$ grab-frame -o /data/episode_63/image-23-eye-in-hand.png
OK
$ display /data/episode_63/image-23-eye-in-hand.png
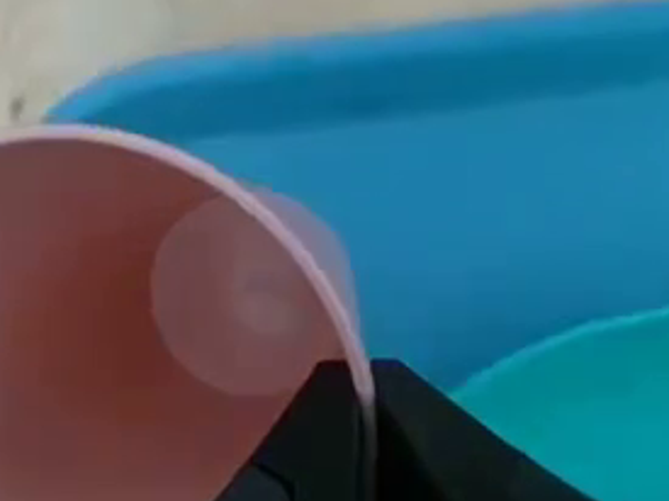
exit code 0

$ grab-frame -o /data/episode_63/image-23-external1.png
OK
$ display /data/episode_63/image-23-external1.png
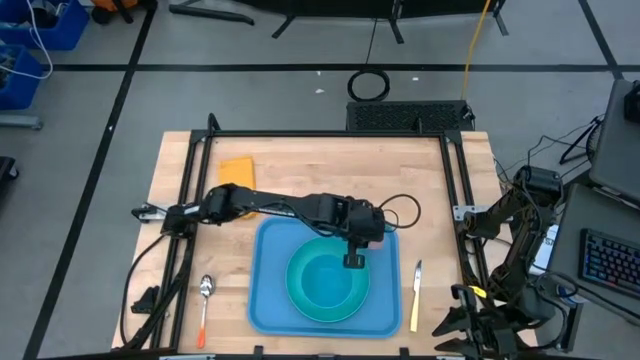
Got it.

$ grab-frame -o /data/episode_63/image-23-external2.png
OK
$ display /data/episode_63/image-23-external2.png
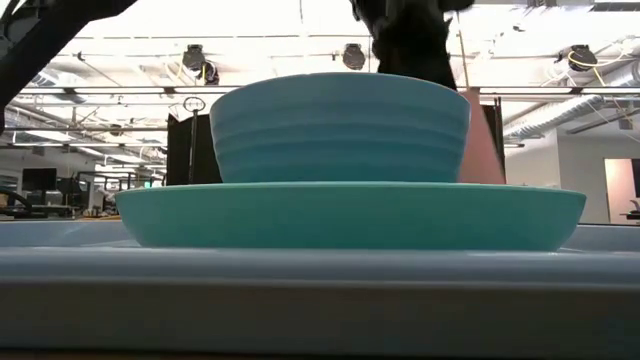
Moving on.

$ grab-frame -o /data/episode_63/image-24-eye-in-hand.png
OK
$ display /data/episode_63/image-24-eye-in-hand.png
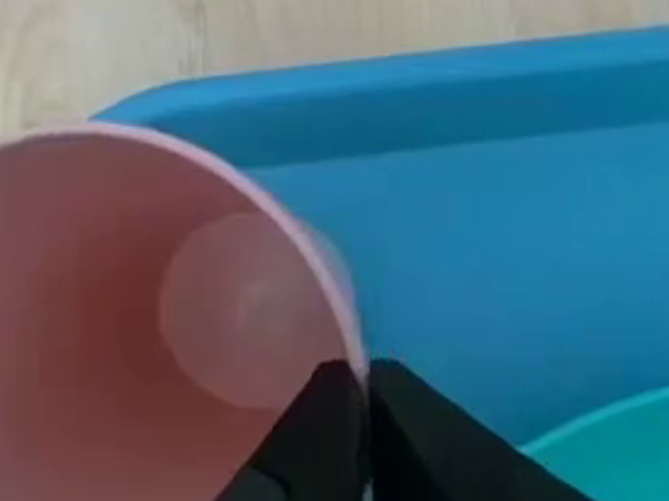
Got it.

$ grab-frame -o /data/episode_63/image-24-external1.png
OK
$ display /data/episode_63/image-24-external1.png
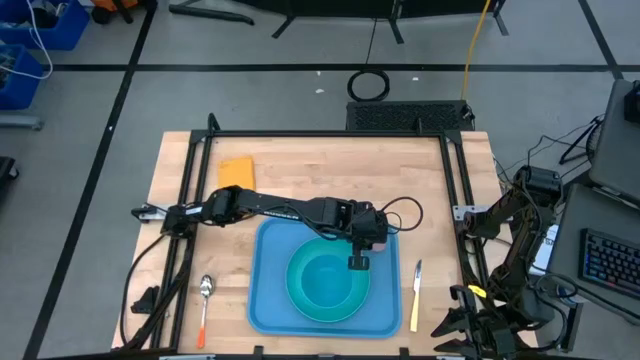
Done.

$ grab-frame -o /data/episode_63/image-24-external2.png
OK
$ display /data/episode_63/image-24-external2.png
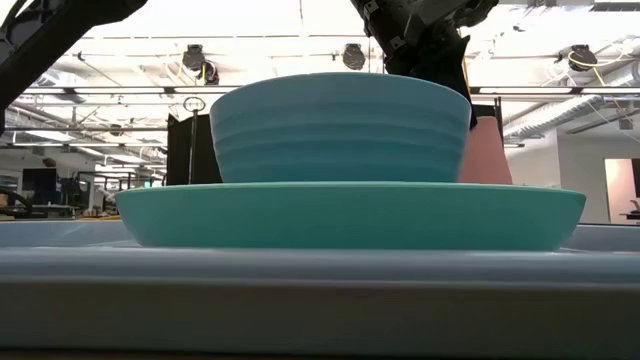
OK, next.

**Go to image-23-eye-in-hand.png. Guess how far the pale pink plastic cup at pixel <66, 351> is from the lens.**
14.1 centimeters.

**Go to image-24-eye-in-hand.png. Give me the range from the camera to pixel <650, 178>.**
21.4 centimeters.

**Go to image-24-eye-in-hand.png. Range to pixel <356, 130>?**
20.7 centimeters.

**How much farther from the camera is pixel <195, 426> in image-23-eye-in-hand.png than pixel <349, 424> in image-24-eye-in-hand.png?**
7.1 centimeters.

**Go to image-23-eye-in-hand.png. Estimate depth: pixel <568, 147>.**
23.4 centimeters.

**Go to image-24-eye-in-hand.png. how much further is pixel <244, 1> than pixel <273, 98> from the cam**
3.5 centimeters.

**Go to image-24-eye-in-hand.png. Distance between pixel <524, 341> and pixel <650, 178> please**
5.5 centimeters.

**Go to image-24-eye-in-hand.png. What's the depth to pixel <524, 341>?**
20.6 centimeters.

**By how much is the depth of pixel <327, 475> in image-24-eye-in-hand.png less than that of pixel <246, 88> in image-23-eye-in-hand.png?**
14.6 centimeters.

